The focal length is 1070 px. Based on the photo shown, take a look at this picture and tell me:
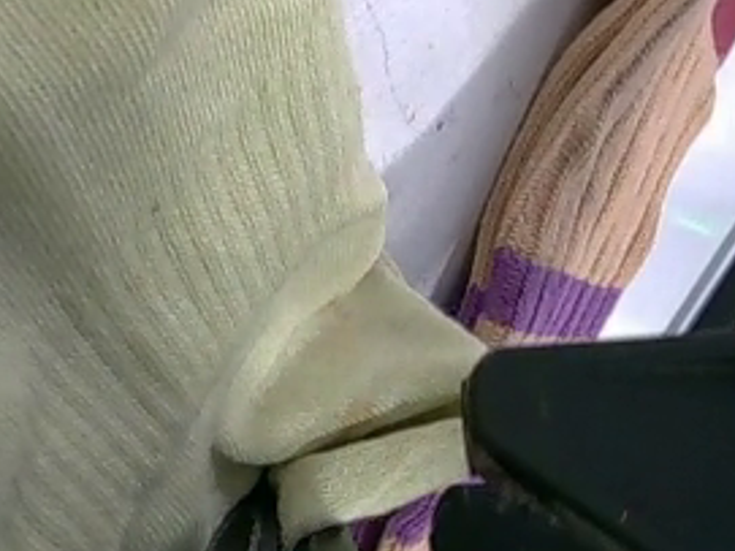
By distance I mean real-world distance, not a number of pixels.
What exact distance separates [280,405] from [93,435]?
30 millimetres

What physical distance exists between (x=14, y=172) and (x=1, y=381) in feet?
0.066

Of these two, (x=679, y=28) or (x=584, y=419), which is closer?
(x=584, y=419)

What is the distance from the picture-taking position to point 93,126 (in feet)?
0.295

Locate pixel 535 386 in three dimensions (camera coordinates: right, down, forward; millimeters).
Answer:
(19, 13, 118)

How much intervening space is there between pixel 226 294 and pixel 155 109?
23mm

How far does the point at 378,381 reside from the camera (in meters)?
0.134

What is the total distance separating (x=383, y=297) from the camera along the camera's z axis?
14.1 centimetres

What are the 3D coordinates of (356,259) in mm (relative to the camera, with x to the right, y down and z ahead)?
(-1, -2, 136)

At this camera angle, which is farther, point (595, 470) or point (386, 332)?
point (386, 332)

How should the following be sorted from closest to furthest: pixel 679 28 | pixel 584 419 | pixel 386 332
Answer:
1. pixel 584 419
2. pixel 386 332
3. pixel 679 28

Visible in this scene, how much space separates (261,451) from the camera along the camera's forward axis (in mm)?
128

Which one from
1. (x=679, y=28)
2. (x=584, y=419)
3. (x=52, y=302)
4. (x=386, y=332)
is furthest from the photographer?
(x=679, y=28)

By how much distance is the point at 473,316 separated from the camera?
0.181 meters

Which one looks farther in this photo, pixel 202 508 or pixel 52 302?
pixel 202 508

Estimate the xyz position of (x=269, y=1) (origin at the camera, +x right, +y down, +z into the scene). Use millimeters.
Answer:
(-9, -26, 104)

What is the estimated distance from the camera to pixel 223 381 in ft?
0.385

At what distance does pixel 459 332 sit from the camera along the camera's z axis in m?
0.141

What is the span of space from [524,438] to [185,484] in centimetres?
3.9

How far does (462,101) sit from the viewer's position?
0.520 ft

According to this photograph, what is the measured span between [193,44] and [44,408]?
36 mm

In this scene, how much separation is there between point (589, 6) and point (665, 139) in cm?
4.5

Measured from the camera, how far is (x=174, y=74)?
9.6 centimetres
